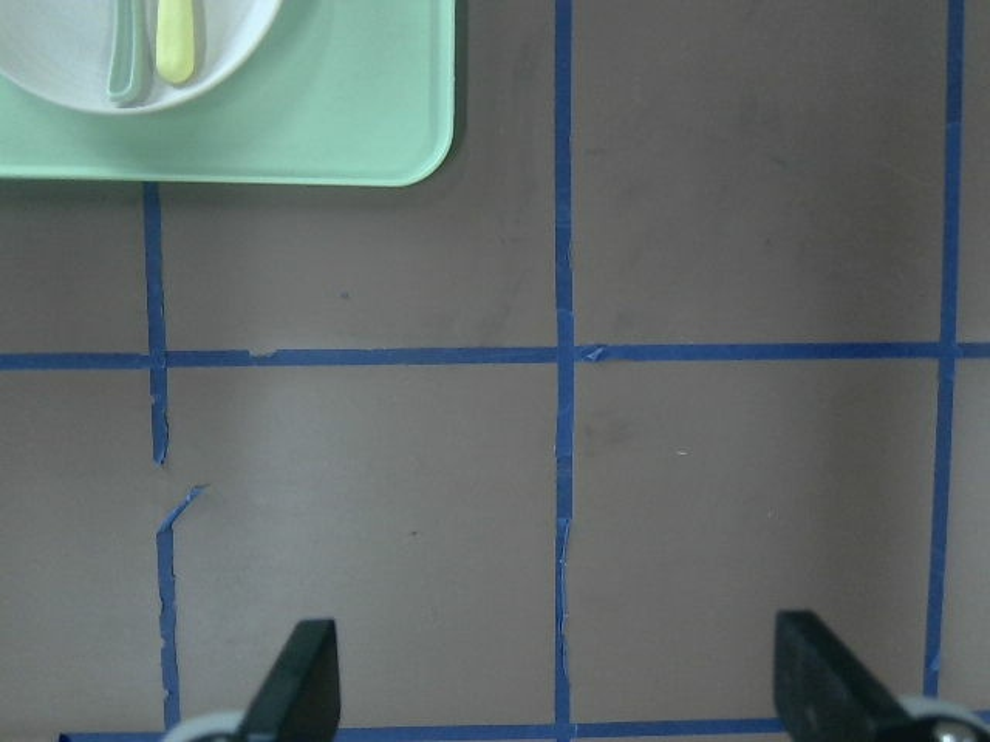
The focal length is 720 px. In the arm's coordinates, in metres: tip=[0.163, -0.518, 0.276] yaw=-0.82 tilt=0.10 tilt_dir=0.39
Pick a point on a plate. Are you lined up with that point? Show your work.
Plate: pixel (56, 42)
Spot straight below the gripper: (506, 463)
Offset right in the picture ≈ -0.254 m
Offset up in the picture ≈ 0.249 m
Picture right, in the arm's axes = (cos(yaw), sin(yaw)) = (cos(-0.82), sin(-0.82)) = (0.682, -0.731)
Picture up, in the arm's axes = (-sin(yaw), cos(yaw)) = (0.731, 0.682)
Move = offset right · picture right + offset up · picture up = -0.254 · (0.682, -0.731) + 0.249 · (0.731, 0.682) = (0.009, 0.355) m
Goal = tip + move = (0.163, -0.518) + (0.009, 0.355) = (0.172, -0.163) m
Length of the move = √(0.009² + 0.355²) = 0.355 m
Lined up (within 0.02 m)? 0.355 ≥ 0.02, so no
